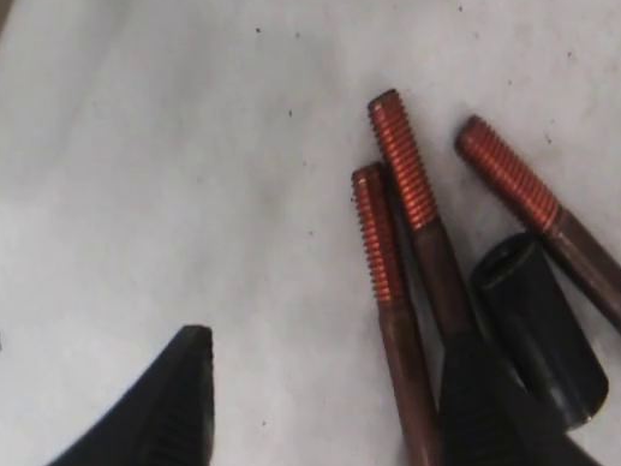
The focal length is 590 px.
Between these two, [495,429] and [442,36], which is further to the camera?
[442,36]

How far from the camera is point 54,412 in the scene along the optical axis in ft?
0.58

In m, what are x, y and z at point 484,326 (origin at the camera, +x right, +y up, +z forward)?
(0.046, -0.024, 0.156)

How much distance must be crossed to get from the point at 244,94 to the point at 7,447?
0.12 meters

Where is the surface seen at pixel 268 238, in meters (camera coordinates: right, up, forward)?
(-0.012, -0.001, 0.165)

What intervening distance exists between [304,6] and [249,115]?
0.03 m

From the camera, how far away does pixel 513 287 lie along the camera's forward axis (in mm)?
142

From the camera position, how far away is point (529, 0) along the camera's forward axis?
0.499ft

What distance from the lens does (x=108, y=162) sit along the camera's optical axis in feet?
0.54

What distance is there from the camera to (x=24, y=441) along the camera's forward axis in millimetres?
179

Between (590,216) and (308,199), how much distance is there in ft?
0.25

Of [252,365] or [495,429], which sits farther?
[252,365]

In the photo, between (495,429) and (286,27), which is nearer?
(495,429)

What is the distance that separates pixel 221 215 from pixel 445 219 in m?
0.06

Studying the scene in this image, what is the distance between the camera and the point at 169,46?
0.521 feet

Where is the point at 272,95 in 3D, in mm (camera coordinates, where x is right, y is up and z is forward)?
(-10, 37, 159)

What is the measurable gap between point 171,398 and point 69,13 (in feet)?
0.38

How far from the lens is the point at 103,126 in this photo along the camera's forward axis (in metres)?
0.16

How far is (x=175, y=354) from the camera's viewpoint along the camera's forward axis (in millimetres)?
103

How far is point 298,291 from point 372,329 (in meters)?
0.02

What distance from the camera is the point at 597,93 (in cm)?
15.5
